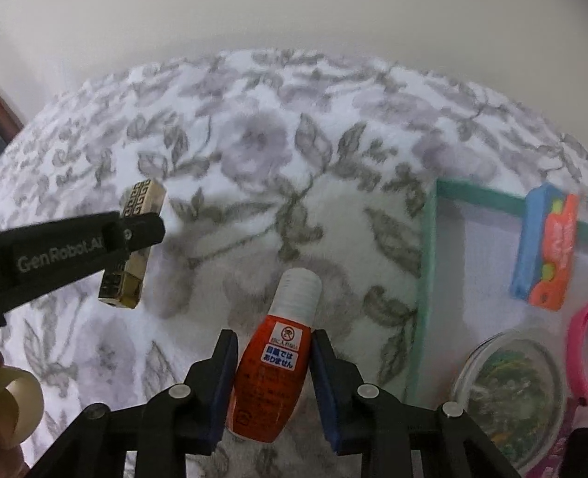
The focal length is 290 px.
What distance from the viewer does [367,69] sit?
0.865 feet

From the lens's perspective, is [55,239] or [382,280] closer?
[55,239]

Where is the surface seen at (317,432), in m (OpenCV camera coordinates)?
(0.013, 0.092, 0.114)

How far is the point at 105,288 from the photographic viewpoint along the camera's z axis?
12.8 cm

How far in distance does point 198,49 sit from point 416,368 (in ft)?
1.586

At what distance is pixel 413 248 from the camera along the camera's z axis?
158mm

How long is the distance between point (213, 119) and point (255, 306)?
170mm

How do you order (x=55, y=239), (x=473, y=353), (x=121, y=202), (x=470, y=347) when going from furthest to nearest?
(x=121, y=202) > (x=470, y=347) > (x=473, y=353) > (x=55, y=239)

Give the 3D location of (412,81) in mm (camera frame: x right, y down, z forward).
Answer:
(125, -164, 246)

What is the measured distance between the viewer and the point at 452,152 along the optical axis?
189mm

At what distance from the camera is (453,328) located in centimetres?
12.9

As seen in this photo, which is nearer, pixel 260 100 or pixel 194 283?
pixel 194 283

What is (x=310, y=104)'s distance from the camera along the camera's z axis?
23.8cm

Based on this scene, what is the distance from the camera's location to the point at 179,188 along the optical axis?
0.671 feet

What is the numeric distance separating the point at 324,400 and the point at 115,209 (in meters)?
0.218

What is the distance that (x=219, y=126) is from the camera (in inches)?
8.96

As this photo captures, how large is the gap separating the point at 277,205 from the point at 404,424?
0.148 meters

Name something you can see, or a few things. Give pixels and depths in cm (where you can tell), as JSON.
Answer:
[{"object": "teal-rimmed tray", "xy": [427, 260], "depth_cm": 13.1}, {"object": "white cap", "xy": [298, 295], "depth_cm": 12.5}, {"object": "blanket", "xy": [264, 144], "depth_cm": 21.5}, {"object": "round clear container", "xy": [511, 395]}]
